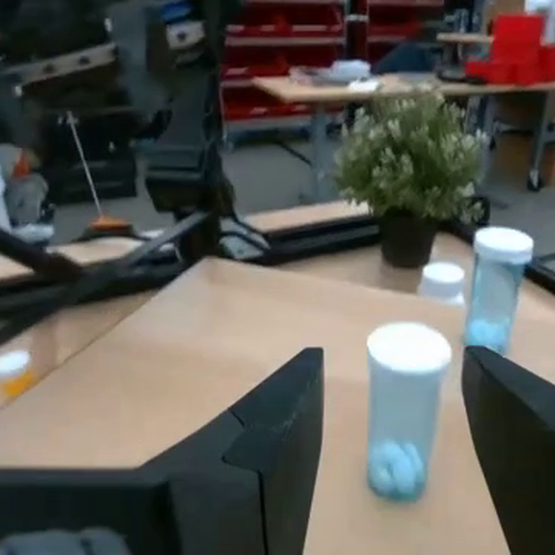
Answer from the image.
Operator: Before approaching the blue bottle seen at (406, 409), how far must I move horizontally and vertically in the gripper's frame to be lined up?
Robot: In the tool frame, pointing the fingers straight at the blue bottle seen at (406, 409) calls for a shift of 0.9 cm right and 3.8 cm down.
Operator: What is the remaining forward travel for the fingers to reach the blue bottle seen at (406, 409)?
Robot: The blue bottle seen at (406, 409) is 3.8 cm ahead.
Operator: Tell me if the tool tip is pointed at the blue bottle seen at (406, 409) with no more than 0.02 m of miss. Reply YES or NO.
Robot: NO
